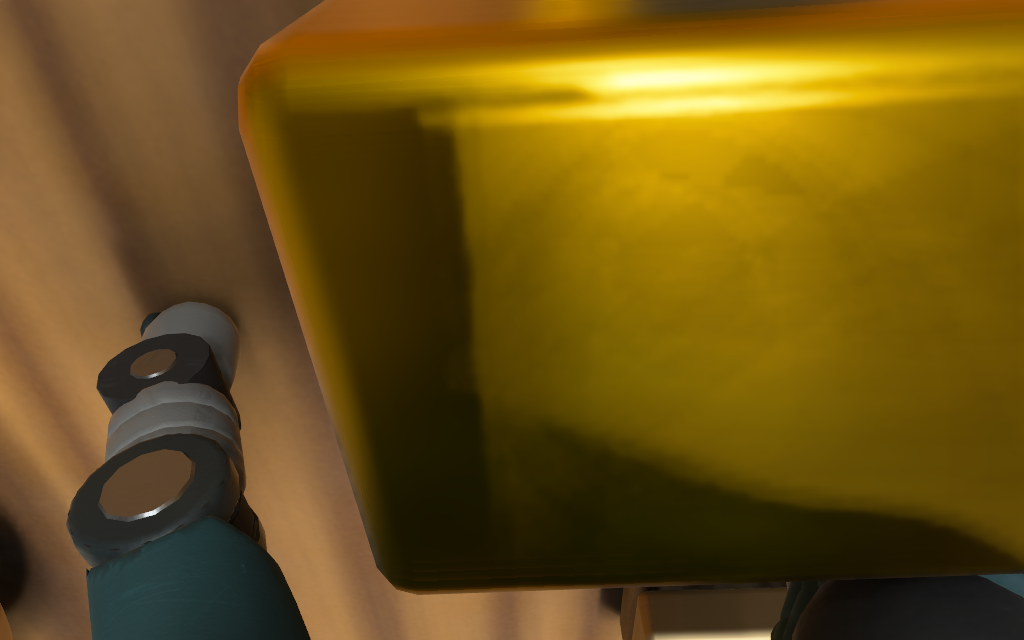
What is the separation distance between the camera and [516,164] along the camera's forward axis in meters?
0.02

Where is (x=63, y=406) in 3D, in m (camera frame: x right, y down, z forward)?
(-0.120, 0.023, 0.166)

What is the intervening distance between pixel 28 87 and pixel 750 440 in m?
0.14

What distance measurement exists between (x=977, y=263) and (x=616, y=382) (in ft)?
0.05

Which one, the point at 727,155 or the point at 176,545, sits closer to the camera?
the point at 727,155

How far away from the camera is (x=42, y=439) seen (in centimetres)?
17.3

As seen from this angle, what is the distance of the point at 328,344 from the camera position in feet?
0.09

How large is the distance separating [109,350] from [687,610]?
172 millimetres

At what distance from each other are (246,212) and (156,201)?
0.061 ft

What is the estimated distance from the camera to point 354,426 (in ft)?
0.10

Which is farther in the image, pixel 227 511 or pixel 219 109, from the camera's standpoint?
pixel 219 109

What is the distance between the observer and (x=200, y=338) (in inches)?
4.99

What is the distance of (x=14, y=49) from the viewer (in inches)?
4.48

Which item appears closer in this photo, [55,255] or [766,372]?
[766,372]

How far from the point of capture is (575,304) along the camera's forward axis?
27 mm

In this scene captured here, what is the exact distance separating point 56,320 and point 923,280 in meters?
0.18

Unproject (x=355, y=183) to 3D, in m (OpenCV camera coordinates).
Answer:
(-0.006, -0.005, 0.023)

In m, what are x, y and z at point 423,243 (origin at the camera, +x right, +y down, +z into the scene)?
(-0.004, -0.003, 0.025)

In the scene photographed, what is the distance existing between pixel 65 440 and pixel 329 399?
0.19m

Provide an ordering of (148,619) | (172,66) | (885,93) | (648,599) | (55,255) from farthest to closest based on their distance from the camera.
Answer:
1. (648,599)
2. (55,255)
3. (172,66)
4. (148,619)
5. (885,93)

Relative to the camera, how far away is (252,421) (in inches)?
6.69

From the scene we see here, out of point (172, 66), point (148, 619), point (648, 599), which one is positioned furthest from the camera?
point (648, 599)

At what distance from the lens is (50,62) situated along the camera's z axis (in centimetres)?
11.5
